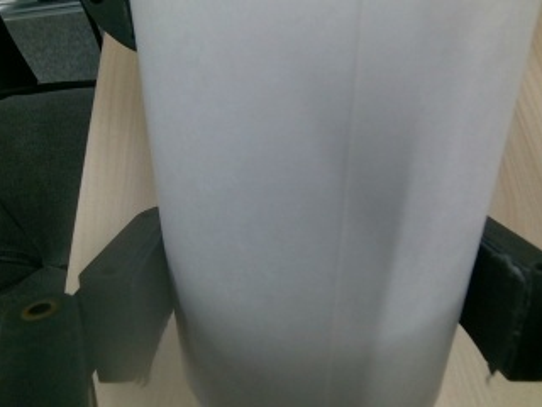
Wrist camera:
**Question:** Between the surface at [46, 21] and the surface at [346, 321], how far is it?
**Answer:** 1.553 metres

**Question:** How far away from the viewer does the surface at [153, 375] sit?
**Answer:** 0.194 metres

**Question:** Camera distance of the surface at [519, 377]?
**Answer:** 0.072 metres

